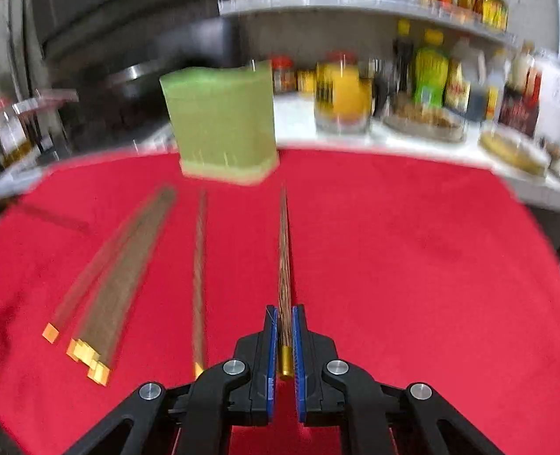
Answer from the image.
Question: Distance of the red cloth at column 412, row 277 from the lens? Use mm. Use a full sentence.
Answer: The red cloth at column 412, row 277 lies at roughly 212 mm from the camera.

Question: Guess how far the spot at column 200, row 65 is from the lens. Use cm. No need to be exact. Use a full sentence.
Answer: The spot at column 200, row 65 sits 74 cm from the camera.

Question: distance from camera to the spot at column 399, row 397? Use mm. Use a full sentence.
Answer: From where the picture was taken, the spot at column 399, row 397 is about 58 mm away.

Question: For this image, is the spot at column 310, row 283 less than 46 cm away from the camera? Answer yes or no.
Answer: yes

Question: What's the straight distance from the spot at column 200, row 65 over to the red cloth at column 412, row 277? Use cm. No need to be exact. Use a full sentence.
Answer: Taking depth into account, the spot at column 200, row 65 and the red cloth at column 412, row 277 are 86 cm apart.

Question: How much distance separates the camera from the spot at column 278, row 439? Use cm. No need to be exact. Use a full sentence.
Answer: In camera coordinates, the spot at column 278, row 439 has a depth of 13 cm.

